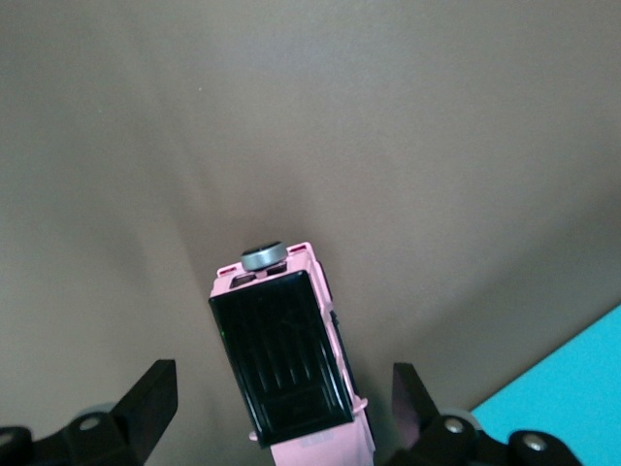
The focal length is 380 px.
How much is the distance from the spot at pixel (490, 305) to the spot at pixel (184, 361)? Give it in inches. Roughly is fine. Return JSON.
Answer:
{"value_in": 7}
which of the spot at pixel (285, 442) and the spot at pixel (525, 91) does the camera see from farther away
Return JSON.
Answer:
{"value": "spot at pixel (525, 91)"}
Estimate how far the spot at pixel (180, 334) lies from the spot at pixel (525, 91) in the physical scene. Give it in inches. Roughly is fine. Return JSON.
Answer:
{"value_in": 9}
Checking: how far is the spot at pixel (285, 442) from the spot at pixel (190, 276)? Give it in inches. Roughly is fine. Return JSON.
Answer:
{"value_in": 4}
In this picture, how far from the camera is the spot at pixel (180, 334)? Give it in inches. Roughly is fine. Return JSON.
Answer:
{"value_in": 8}
